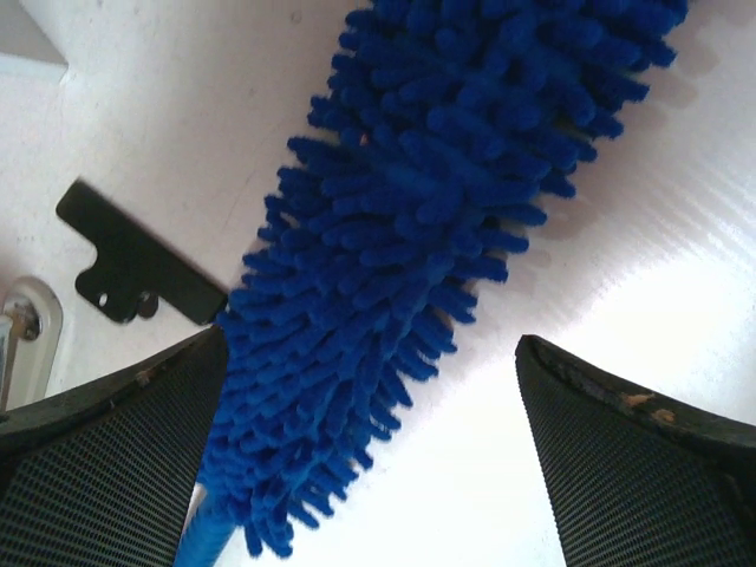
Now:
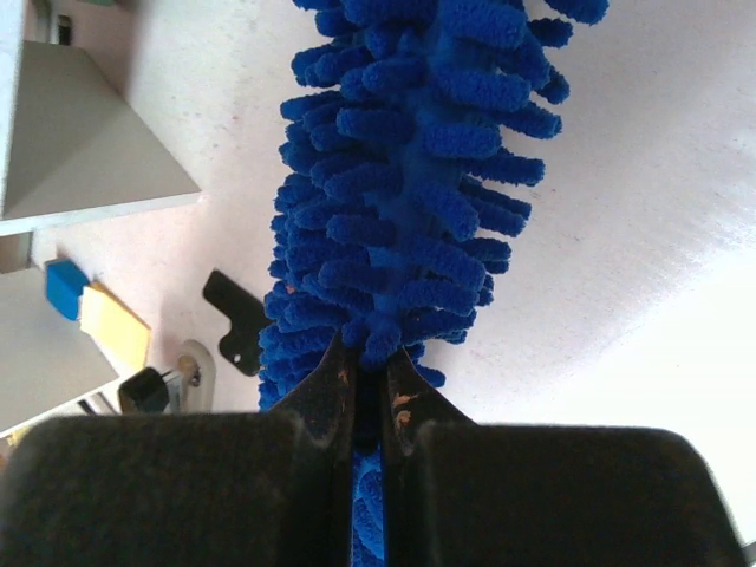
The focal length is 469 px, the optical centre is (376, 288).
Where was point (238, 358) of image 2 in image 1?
[104, 300]
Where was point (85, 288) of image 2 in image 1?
out of view
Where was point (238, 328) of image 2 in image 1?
[106, 260]
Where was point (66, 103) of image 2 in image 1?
out of view
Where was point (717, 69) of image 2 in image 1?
out of view
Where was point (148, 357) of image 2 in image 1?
out of view
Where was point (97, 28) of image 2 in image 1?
out of view
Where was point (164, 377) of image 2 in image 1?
out of view
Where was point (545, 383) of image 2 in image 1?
[505, 343]
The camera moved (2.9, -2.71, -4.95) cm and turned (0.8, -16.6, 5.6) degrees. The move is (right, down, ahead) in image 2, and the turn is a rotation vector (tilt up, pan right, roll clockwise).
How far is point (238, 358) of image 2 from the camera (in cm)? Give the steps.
In image 1: (104, 300)
Lens distortion: small
Without the rotation = (104, 300) rotated by (-0.8, 16.6, -5.6) degrees = (265, 322)
Disparity in y = 322 - 358 = -36 px
Pixels from centre = 322 - 288 = 34 px
Depth = (focal length × move down - pixels from centre × move ahead) / disparity = (469 × (-2.71) - 34 × (-4.95)) / (-36) = (-1270.99 - (-168.3)) / (-36) = -1102.69 / (-36) = 30.6 cm
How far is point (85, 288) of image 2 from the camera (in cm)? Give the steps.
In image 1: out of view, so can't triangulate
Estimated depth ≈ 40.6 cm
